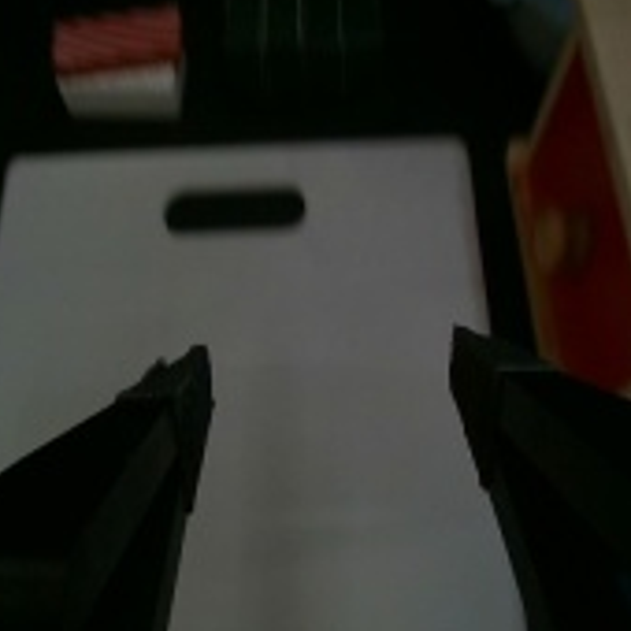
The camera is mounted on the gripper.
Query: Is point 499,580 farther from the camera than the white board at 235,324, or is it the other way around? Tell me briefly.
Result: That's the white board at 235,324.
Query: Is point 98,536 farther from the camera than point 102,339, or is it the other way around? Tell me briefly.
Result: That's point 102,339.
Query: Is point 417,540 farther from the camera than point 480,217, or is it the other way around? Tell me briefly.
Result: That's point 480,217.
Query: i need the depth for point 68,302
Tell me briefly.
Result: Around 31.7cm.
Query: Less than 10cm from the camera: is that where point 228,257 is?
Result: no
Query: Please determine how far apart point 228,257 and the white board at 235,324 are. Tell me briefly.
Result: The distance is about 3.2cm.
